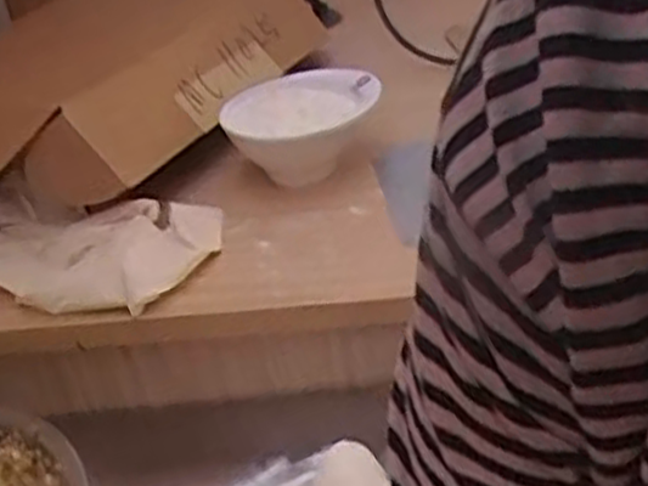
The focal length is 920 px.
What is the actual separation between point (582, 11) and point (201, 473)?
1.864 feet

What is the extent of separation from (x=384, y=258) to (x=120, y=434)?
0.838ft

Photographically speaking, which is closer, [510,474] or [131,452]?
[510,474]

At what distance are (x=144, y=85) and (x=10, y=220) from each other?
17.4 cm

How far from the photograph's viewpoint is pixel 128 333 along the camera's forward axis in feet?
2.261

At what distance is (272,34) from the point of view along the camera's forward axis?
3.149 feet

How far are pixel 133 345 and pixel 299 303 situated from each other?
13.2 centimetres

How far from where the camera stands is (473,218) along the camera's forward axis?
0.277m

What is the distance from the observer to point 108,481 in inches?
28.90

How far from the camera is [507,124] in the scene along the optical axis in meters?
0.261

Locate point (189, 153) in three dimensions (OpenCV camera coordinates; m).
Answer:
(-0.118, -0.078, 0.805)

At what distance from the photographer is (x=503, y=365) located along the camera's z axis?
285mm

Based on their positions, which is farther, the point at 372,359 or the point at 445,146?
the point at 372,359

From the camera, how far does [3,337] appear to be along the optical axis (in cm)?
69.1

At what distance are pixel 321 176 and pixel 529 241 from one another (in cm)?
56.0

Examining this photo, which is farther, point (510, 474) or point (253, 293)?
point (253, 293)

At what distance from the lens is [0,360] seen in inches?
27.72

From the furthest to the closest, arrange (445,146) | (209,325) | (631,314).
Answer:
(209,325)
(445,146)
(631,314)

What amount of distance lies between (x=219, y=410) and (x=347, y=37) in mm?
555

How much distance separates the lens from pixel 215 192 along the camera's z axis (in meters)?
0.799

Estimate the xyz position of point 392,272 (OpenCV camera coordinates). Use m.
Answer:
(0.052, 0.023, 0.693)

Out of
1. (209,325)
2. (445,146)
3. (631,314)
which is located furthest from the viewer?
(209,325)

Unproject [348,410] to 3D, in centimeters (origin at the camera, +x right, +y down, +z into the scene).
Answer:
(1.9, 13.1, 71.8)
